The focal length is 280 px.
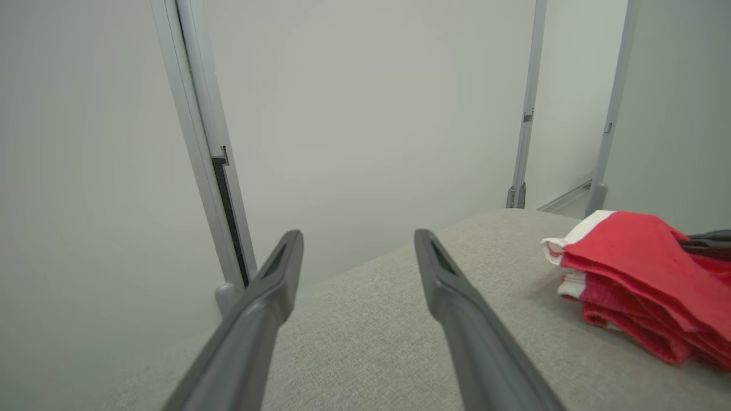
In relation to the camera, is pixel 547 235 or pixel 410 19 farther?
pixel 410 19

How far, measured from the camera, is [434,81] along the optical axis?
708 mm

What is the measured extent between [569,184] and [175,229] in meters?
1.585

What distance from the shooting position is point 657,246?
0.757 ft

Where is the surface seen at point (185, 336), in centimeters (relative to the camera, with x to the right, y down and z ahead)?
(-35.3, 23.2, 53.9)

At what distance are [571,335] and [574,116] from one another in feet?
4.318

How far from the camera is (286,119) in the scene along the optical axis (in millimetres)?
533

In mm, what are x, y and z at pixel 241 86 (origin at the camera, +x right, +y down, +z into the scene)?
(-212, -225, 473)

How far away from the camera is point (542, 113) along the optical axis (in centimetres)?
102.2

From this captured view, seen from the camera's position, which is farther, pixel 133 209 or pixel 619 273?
pixel 133 209

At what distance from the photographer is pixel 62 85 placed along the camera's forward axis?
0.348 meters

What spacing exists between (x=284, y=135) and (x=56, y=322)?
479mm

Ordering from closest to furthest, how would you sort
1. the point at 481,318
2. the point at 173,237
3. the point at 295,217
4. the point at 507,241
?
the point at 481,318, the point at 507,241, the point at 173,237, the point at 295,217

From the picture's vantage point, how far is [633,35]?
0.808 meters

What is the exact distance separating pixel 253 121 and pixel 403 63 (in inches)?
14.54

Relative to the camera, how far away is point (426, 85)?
700 mm

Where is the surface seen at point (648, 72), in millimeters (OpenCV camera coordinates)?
(860, -443, 803)

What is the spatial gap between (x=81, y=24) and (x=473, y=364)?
565 mm

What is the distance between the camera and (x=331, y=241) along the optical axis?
67.5 cm

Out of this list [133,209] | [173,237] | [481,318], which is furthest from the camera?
[173,237]

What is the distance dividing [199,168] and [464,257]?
44.9 cm

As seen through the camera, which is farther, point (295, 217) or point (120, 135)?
point (295, 217)

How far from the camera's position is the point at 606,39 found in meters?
1.157
